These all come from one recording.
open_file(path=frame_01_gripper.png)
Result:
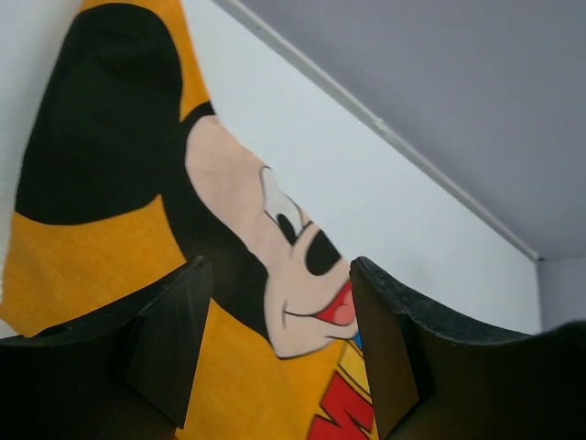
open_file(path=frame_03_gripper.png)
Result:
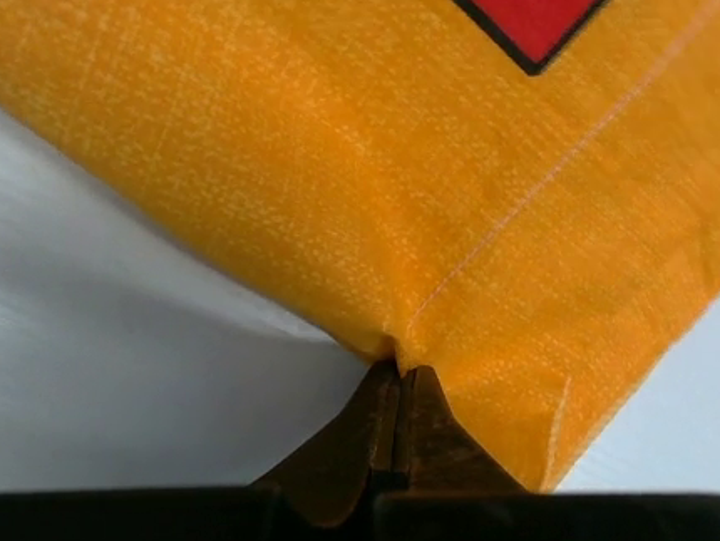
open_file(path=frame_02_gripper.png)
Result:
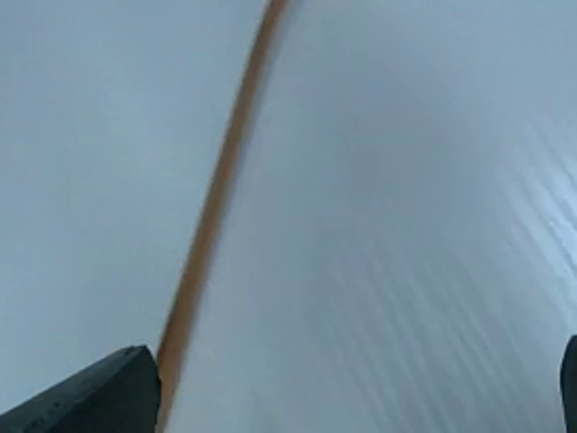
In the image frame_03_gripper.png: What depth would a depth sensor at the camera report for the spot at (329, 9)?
5.2 inches
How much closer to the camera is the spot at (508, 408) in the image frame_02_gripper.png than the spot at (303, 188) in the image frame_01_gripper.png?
6.9 inches
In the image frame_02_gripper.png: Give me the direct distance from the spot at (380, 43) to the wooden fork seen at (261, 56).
1.4 inches
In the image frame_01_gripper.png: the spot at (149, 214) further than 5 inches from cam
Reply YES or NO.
YES
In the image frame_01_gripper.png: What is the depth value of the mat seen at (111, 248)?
9.7 inches
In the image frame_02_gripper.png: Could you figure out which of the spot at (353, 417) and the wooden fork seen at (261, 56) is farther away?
the wooden fork seen at (261, 56)
